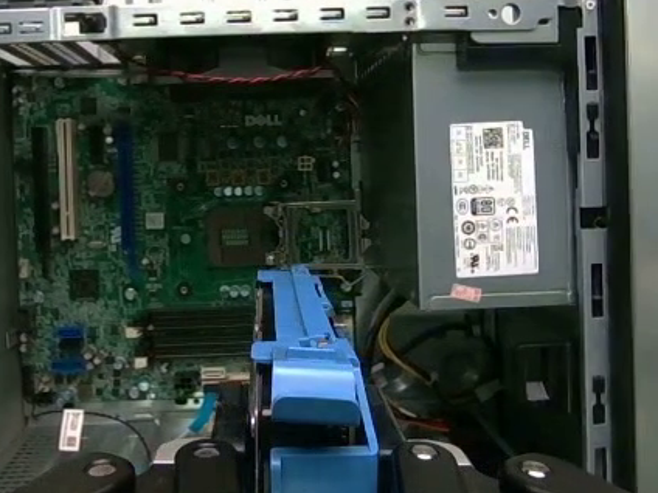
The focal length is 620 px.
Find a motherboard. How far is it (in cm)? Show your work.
Position in the image: (163, 191)
Endpoints: (19, 239), (362, 239)
Span in the image = 362 - 19 = 343 px
Real span ≈ 24.6 cm
Distance = focal length × real span / span in the image = 620 × 24.6 / 343 = 44.5 cm
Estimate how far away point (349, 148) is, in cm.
44.7
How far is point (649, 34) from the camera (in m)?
0.473
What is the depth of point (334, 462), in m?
0.115
